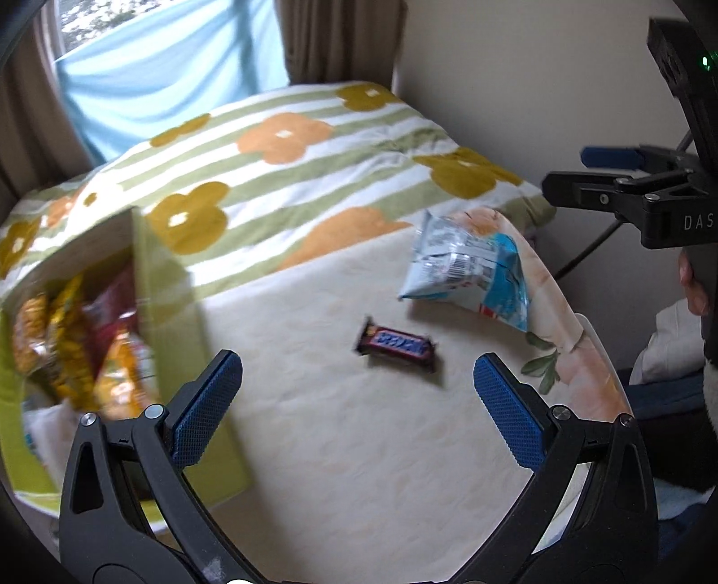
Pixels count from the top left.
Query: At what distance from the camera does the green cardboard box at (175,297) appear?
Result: 0.207 metres.
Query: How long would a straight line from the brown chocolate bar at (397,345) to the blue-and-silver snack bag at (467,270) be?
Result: 0.095 metres.
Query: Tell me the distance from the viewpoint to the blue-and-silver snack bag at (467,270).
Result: 0.245 metres.
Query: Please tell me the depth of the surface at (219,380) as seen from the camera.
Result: 0.086 metres.
